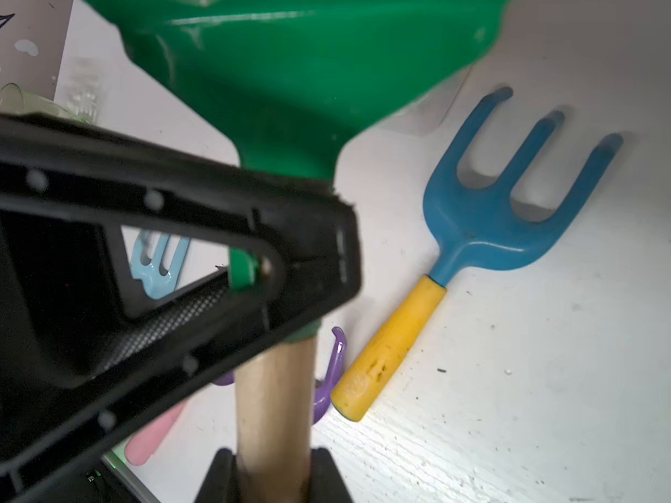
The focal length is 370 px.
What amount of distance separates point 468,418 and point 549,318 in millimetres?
73

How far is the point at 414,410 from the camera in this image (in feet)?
0.83

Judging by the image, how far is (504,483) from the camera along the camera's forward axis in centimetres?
23.7

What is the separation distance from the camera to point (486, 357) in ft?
0.80

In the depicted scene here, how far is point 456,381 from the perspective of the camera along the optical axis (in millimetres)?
247

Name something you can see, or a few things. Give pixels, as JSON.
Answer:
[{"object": "green rake", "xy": [282, 63]}]

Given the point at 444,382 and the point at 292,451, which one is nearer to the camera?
the point at 292,451

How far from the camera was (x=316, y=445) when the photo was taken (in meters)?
0.28

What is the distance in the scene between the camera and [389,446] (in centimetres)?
25.9

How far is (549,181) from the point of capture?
0.776 feet

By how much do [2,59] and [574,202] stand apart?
61.3 cm

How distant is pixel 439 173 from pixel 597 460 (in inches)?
6.59

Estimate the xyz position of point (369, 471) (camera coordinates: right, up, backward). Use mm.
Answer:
(21, -143, -262)

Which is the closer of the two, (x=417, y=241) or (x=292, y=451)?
(x=292, y=451)

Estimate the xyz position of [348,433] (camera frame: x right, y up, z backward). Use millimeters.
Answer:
(7, -122, -268)

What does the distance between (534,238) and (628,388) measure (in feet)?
0.28

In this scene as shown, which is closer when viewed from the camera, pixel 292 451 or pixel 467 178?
pixel 292 451

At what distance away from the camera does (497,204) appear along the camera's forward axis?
0.755ft
